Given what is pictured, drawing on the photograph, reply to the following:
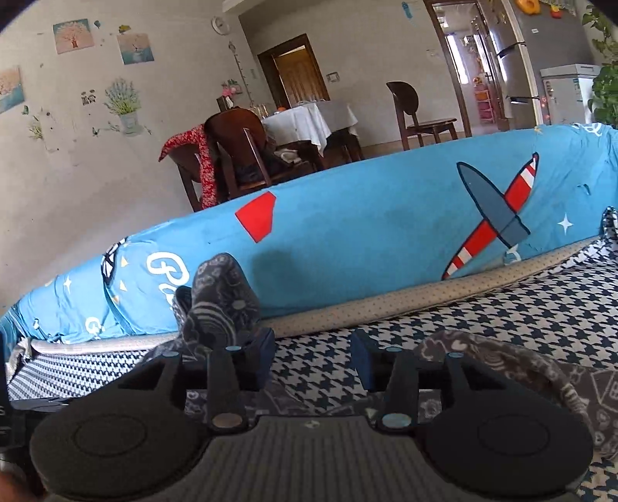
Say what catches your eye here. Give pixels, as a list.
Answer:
- jacket (220, 297)

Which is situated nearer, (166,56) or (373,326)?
(373,326)

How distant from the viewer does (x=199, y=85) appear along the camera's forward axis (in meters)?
1.98

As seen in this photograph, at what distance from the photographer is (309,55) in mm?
3196

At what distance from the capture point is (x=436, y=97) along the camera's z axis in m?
2.93

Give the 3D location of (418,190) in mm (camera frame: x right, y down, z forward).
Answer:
(126, -91, 313)

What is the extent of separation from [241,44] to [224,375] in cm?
355.3

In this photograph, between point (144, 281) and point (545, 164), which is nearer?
point (545, 164)

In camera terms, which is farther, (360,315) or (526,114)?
(526,114)

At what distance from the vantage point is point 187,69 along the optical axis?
6.044ft

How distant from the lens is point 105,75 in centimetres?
120.4

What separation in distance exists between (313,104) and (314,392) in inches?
68.61

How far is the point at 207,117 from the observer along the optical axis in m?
2.07

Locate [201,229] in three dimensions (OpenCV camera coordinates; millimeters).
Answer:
(-155, -54, 386)

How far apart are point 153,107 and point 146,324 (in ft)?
6.22

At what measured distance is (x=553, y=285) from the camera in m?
0.25

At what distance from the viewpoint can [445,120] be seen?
1.91m

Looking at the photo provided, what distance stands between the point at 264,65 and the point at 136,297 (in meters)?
4.24
